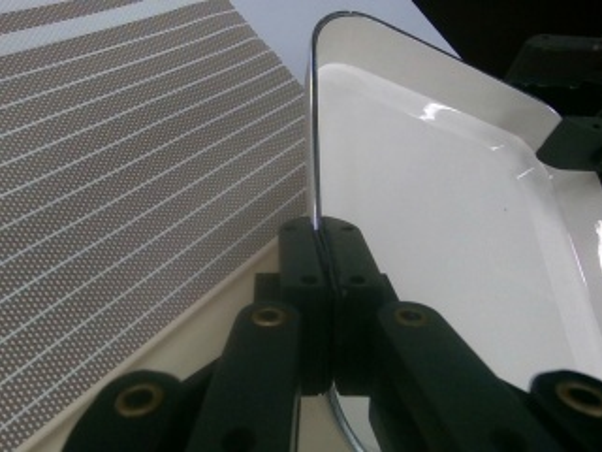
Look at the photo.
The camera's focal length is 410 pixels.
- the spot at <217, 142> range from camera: 23.0 cm
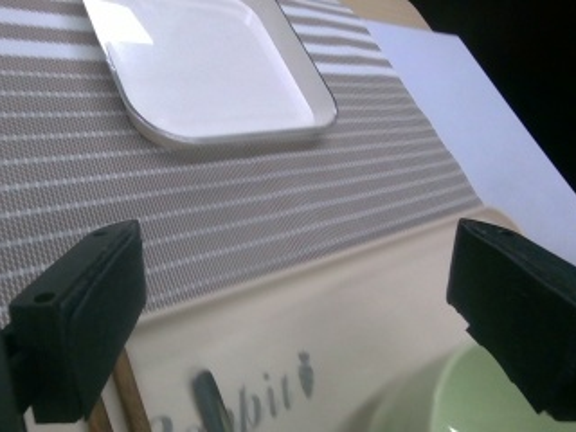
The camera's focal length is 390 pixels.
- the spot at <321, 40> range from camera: 35.3 cm
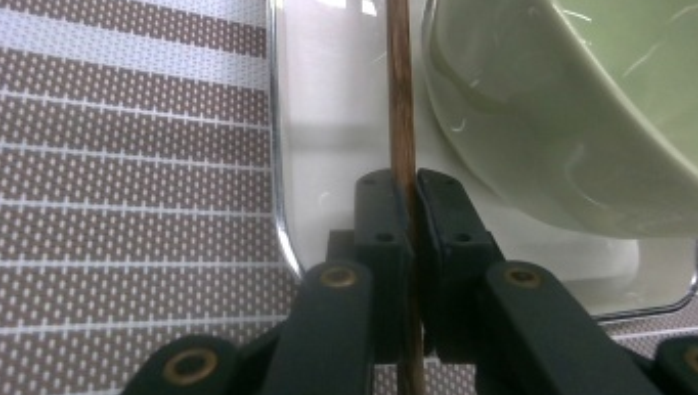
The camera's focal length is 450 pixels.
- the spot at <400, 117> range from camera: 12.0 cm
